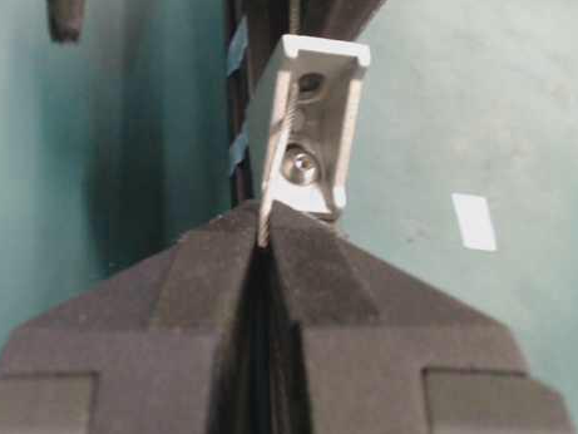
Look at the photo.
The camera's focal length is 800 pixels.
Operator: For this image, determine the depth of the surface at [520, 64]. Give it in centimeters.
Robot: 27.8 cm.
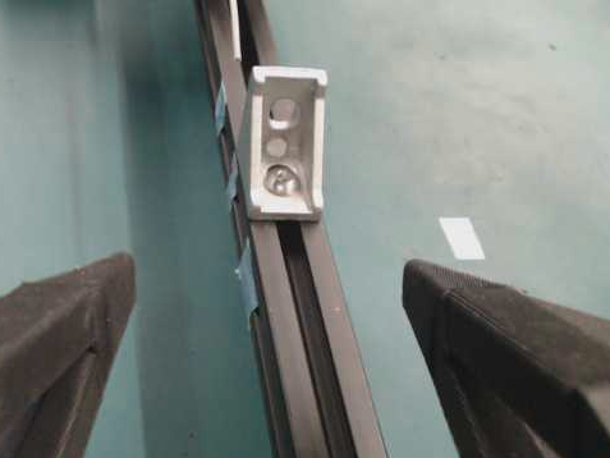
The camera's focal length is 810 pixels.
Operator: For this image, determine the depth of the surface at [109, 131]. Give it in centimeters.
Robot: 26.8 cm.
